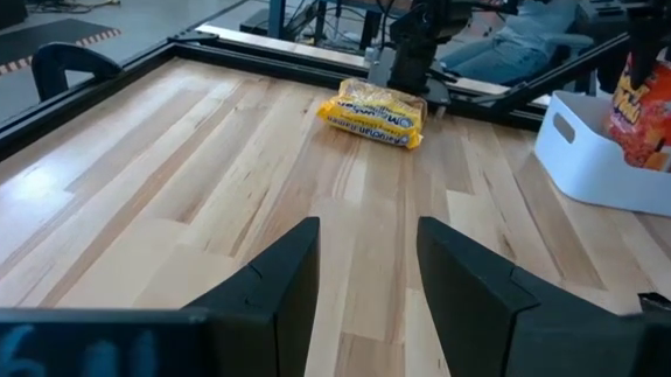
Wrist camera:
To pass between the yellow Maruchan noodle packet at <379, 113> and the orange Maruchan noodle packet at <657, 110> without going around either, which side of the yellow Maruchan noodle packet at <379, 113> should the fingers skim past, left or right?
right
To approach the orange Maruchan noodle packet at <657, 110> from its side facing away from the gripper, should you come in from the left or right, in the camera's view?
right
